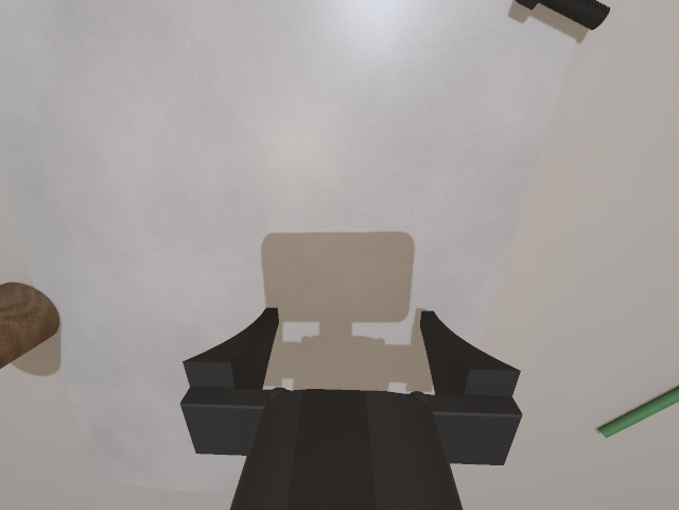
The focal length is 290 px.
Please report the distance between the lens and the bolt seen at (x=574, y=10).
8.7 centimetres.
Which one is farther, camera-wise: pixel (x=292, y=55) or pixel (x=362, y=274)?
Pixel (x=362, y=274) is further away.
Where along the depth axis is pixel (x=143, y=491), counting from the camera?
About 19.4 centimetres.
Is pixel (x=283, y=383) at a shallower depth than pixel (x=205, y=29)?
no
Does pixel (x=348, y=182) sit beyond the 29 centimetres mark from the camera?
no
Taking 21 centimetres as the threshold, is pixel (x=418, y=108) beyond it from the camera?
no
